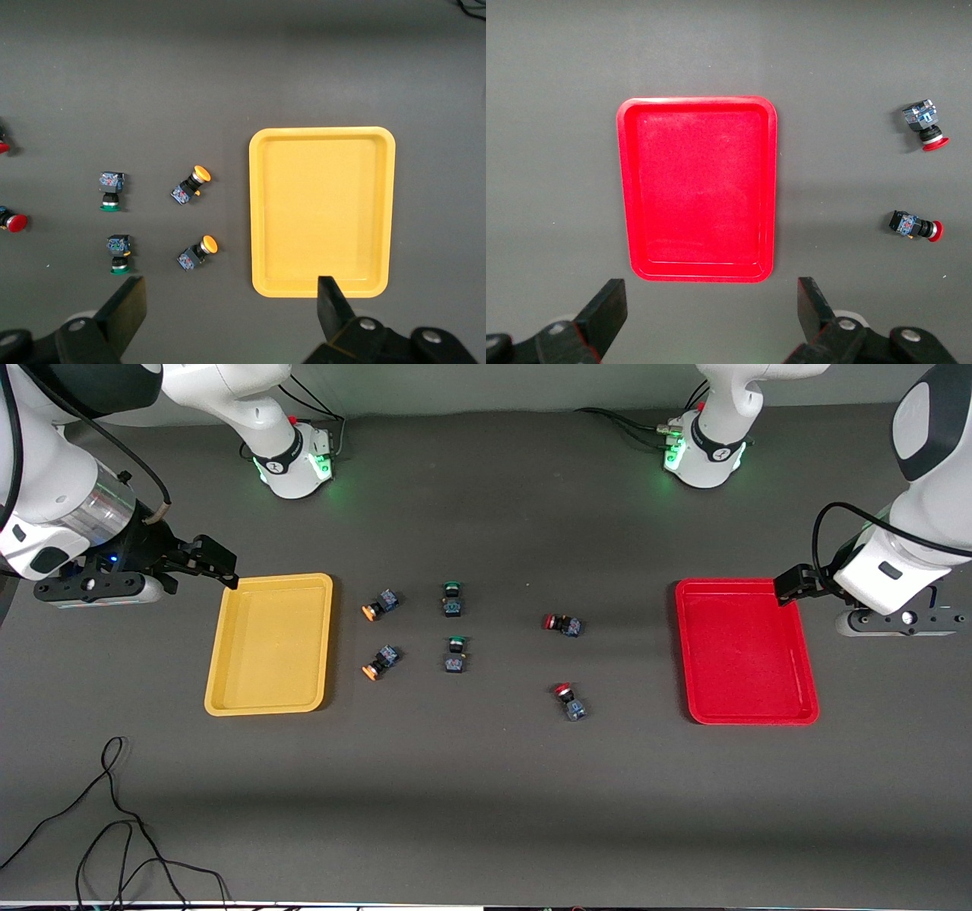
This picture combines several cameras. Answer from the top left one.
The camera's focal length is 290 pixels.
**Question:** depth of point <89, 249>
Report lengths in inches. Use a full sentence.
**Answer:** In this image, the depth of point <89, 249> is roughly 24.7 in.

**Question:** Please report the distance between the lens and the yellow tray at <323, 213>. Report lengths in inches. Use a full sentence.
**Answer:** In this image, the depth of the yellow tray at <323, 213> is roughly 22.8 in.

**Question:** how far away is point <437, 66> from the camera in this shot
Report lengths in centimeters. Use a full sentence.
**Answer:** From the lens, point <437, 66> is about 52.4 cm away.

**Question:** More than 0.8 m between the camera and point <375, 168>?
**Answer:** No.

